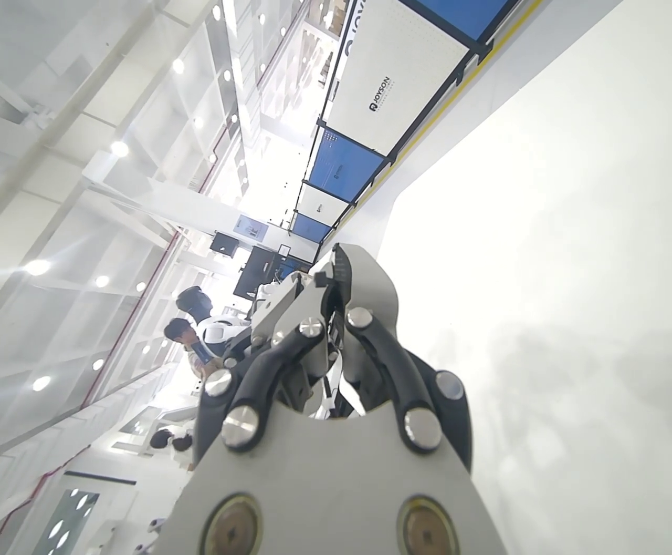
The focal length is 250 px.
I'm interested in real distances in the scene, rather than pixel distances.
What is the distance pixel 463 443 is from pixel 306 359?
5.1cm

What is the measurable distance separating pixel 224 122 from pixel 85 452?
264.30 inches

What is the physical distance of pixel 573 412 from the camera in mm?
182

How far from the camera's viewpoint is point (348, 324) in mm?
90

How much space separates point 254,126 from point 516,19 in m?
5.110

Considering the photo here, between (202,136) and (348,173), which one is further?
(202,136)

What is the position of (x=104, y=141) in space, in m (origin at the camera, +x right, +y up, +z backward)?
(-3.314, 1.725, -3.259)

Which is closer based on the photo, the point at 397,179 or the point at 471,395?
the point at 471,395

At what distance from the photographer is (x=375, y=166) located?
2985 mm

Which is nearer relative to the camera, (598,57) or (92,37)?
(598,57)

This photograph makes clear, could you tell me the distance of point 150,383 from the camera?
5.205 m

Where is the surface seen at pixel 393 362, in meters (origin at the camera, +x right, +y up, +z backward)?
(0.017, -0.031, -0.077)

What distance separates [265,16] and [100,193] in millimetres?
4506

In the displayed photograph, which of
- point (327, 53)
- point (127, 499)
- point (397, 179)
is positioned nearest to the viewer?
point (397, 179)

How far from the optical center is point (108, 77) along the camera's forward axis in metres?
3.202

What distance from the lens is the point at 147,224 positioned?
4.704 metres

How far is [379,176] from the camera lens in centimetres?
309.7

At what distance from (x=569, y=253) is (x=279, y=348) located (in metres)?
0.281

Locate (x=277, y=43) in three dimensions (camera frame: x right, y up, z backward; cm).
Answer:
(-134.1, 473.3, -503.1)

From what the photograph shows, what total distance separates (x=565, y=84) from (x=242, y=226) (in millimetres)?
4927

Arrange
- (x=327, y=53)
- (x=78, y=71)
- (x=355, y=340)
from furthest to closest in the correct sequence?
1. (x=327, y=53)
2. (x=78, y=71)
3. (x=355, y=340)

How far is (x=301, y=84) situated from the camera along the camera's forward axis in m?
5.395

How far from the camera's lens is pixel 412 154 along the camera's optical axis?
231.8 centimetres
